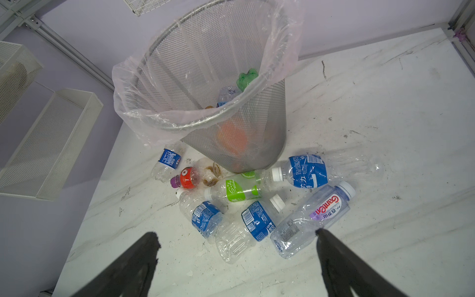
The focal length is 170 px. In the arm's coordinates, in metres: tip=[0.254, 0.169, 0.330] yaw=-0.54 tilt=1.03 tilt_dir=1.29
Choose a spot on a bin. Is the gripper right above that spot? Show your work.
Bin: at (272, 107)
Where the gripper would land: (289, 241)
Gap right in the picture ≈ 0.019 m (as if seen from straight overhead; perspective puts the point's pixel left of the landing spot)
Gap up in the picture ≈ 0.176 m
Picture right, in the arm's axes = (cos(yaw), sin(yaw)) = (cos(-0.54), sin(-0.54)) = (0.858, -0.514)
Picture up, in the arm's axes = (-sin(yaw), cos(yaw)) = (0.514, 0.858)
Move = gap right × picture right + gap up × picture up = 0.019 × (0.858, -0.514) + 0.176 × (0.514, 0.858) = (0.107, 0.141) m
Target = tip + move = (0.254, 0.169) + (0.107, 0.141) = (0.361, 0.310) m
Distance to move = √(0.107² + 0.141²) = 0.177 m
Lined up (within 0.02 m)? 0.177 ≥ 0.02, so no
